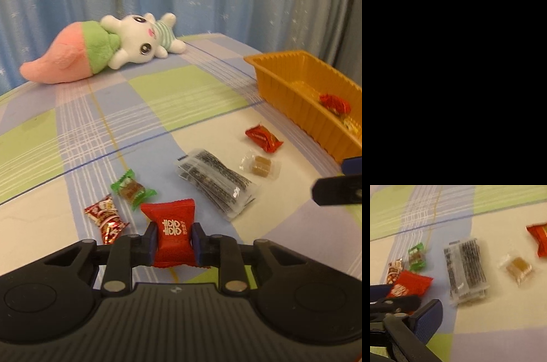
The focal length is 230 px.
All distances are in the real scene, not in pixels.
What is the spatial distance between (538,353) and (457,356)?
0.082 meters

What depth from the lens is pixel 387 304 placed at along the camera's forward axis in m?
0.211

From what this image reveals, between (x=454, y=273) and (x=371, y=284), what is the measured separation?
17.1 cm

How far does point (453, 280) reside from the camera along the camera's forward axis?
260 millimetres

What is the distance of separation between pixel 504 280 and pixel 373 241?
28.3cm

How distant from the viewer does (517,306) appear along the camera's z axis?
0.758ft

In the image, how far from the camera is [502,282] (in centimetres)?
25.4

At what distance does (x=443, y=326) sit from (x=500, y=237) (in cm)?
13.1

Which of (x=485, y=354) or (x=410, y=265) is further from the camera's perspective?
(x=410, y=265)

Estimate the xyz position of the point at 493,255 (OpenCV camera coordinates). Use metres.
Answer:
(0.042, -0.021, 0.280)

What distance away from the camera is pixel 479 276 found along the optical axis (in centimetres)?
25.1

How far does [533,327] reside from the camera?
211mm

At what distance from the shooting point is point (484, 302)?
25.2 cm

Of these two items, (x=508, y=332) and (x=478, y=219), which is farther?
(x=478, y=219)

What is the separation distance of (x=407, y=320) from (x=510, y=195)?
0.917ft

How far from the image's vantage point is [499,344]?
0.718 feet

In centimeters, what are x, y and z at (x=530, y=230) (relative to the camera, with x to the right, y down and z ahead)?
(8.1, -4.9, 25.5)

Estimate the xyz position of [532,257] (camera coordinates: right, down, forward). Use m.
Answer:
(0.083, -0.018, 0.253)

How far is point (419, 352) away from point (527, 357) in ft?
0.512

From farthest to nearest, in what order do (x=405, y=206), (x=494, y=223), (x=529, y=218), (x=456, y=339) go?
1. (x=405, y=206)
2. (x=494, y=223)
3. (x=529, y=218)
4. (x=456, y=339)

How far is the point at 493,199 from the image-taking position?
336 millimetres

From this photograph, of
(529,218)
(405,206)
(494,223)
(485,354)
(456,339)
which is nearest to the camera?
(485,354)
